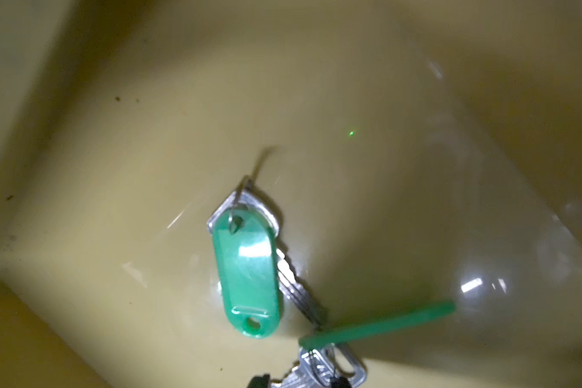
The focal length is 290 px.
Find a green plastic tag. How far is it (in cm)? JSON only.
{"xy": [243, 236], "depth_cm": 9.8}
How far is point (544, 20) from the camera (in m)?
0.07
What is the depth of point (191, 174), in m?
0.10
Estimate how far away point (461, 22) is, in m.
0.07
